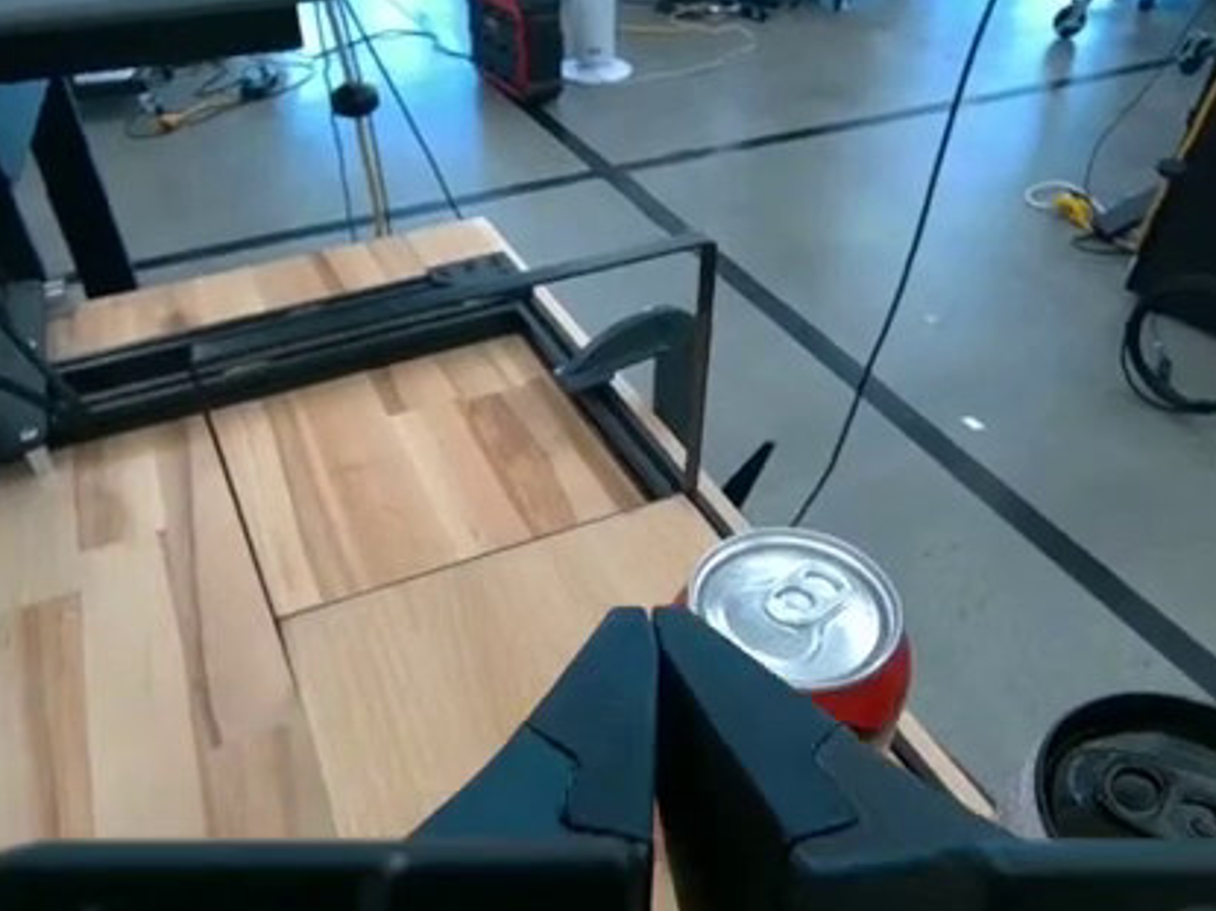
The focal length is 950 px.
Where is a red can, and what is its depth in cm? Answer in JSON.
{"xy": [789, 590], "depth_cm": 24.8}
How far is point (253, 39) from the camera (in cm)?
88.4
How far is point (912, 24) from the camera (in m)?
4.029
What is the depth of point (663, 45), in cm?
398.4
